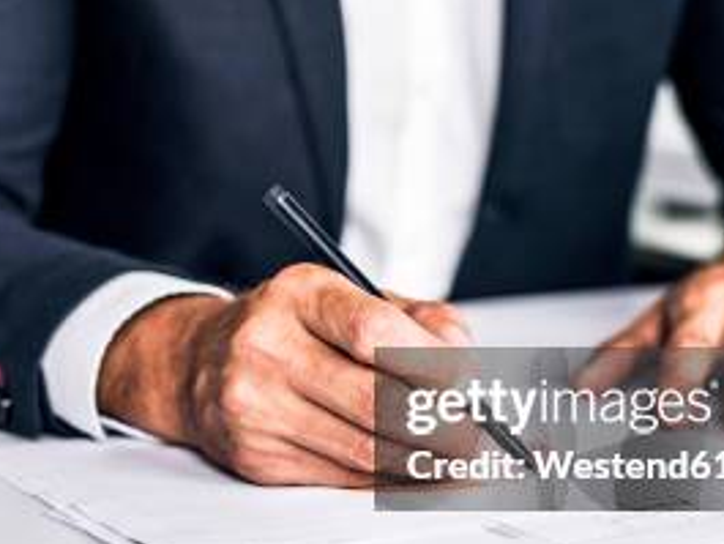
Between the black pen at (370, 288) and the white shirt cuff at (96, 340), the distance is 130mm.
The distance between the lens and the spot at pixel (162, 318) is 1140mm.
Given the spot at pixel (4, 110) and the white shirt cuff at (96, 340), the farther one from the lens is the spot at pixel (4, 110).
